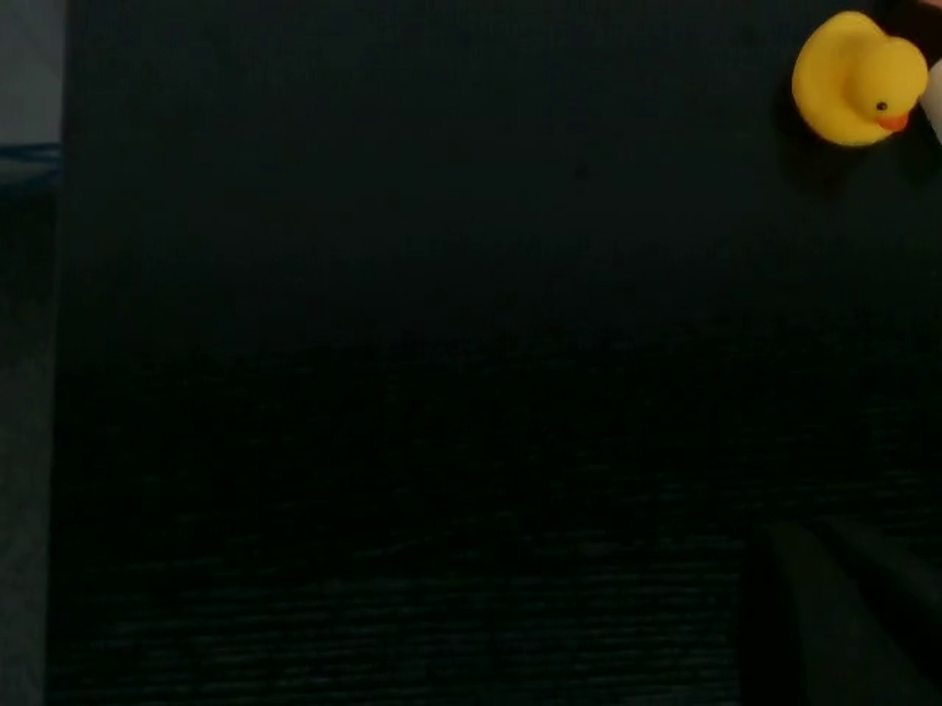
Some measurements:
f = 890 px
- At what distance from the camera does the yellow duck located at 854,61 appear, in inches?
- around 14.8 in
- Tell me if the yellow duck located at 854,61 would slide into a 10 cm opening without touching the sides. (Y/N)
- Y
